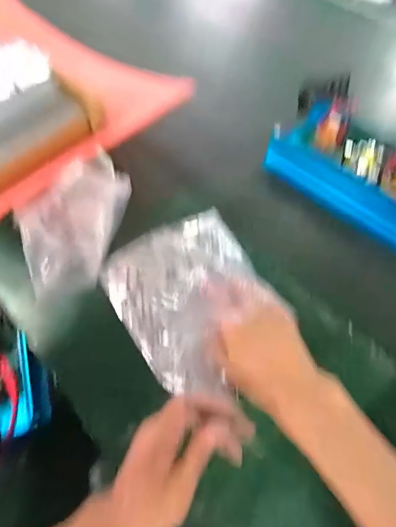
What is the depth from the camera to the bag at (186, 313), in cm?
42.0
